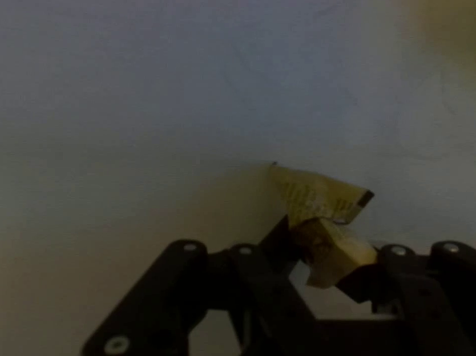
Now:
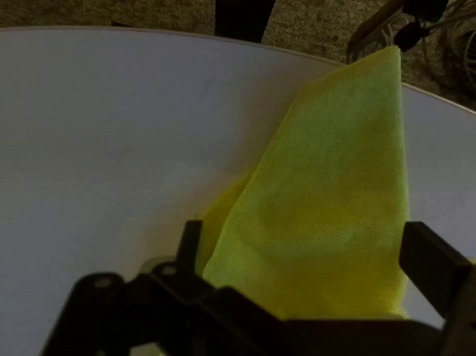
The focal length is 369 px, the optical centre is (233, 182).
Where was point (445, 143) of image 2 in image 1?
out of view
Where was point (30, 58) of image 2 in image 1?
out of view
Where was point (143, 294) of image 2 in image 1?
on the gripper
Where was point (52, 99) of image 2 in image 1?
out of view
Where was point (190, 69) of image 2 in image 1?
out of view
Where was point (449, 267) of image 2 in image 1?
on the gripper
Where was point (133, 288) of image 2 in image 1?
on the gripper
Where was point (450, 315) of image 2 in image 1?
on the gripper
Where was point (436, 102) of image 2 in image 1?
out of view
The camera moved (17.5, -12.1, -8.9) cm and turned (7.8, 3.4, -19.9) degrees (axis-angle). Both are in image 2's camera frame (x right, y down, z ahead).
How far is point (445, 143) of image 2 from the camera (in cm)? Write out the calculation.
Match in image 1: out of view, so can't triangulate
Depth by eye ≈ 24.9 cm
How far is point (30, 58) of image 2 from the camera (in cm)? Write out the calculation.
Match in image 1: out of view, so can't triangulate
Depth by eye ≈ 23.3 cm
